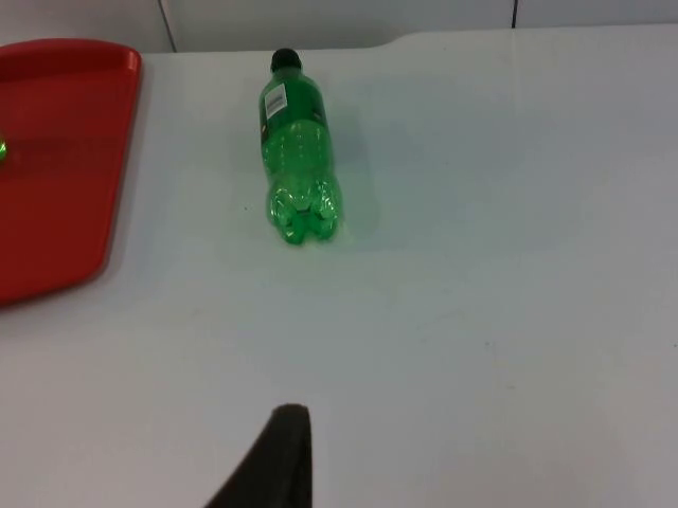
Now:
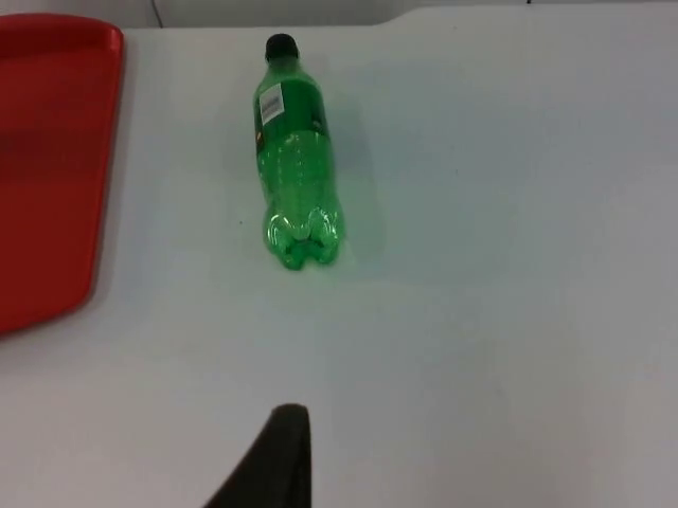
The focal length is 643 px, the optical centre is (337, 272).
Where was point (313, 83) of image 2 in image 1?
[313, 84]
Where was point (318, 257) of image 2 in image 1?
[318, 232]
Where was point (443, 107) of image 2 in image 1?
[434, 111]
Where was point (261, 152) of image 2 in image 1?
[265, 142]
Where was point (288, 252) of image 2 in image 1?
[290, 224]
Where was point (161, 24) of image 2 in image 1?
[175, 50]
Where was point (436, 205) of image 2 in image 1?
[429, 191]
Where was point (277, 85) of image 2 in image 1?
[280, 85]
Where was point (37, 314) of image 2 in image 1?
[51, 285]
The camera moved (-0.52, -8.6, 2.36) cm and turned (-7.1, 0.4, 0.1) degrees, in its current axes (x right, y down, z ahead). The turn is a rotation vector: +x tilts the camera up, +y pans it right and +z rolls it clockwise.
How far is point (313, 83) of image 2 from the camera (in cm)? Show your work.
Same point in image 1: (313, 84)
Lens distortion: small
Corrected for the turn = (313, 84) rotated by (7.1, -0.4, -0.1) degrees = (307, -6)
Shift in y = -6 - 83 = -89 px
Pixels from centre = -6 - 272 = -278 px
Depth = (focal length * move down - pixels from centre * move ahead) / shift = (643 * (-8.6) - (-278) * 2.36) / (-89) = (-5529.8 - (-656.08)) / (-89) = -4873.72 / (-89) = 54.8 cm
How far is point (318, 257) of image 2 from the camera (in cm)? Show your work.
Same point in image 1: (318, 232)
Lens distortion: small
Corrected for the turn = (318, 232) rotated by (7.1, -0.4, -0.1) degrees = (313, 151)
Shift in y = 151 - 257 = -106 px
Pixels from centre = 151 - 272 = -121 px
Depth = (focal length * move down - pixels from centre * move ahead) / shift = (643 * (-8.6) - (-121) * 2.36) / (-106) = (-5529.8 - (-285.56)) / (-106) = -5244.24 / (-106) = 49.5 cm
